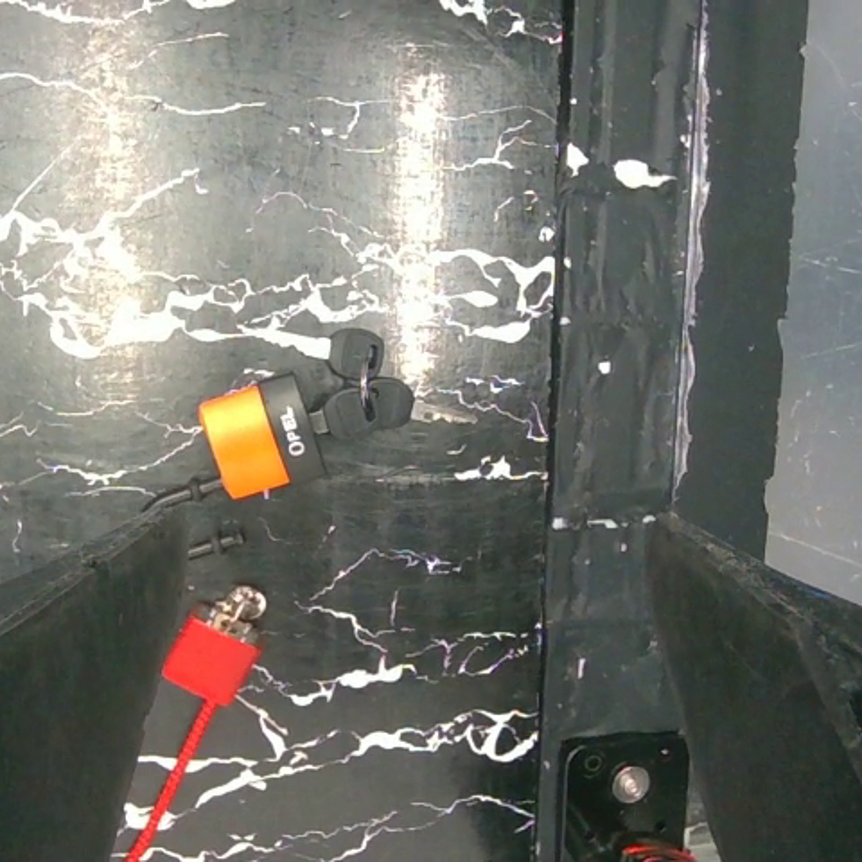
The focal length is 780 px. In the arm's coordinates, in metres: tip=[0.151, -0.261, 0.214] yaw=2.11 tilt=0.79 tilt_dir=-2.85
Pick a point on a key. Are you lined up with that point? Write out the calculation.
Key: at (356, 358)
Where the gripper would land if lowered vertically: (315, 431)
Gap right in the image ≈ 0.020 m
Gap up in the image ≈ 0.029 m
Image right, in the arm's axes = (cos(yaw), sin(yaw)) = (cos(2.11), sin(2.11)) = (-0.513, 0.858)
Image up, in the arm's axes = (-sin(yaw), cos(yaw)) = (-0.858, -0.513)
Move = gap right * image right + gap up * image up = 0.020 * (-0.513, 0.858) + 0.029 * (-0.858, -0.513) = (-0.035, 0.002) m
New position = tip + move = (0.151, -0.261) + (-0.035, 0.002) = (0.116, -0.259) m
Distance to move = sqrt((-0.035)^2 + 0.002^2) = 0.035 m
Lined up (within 0.02 m)? 0.035 >= 0.02, so no
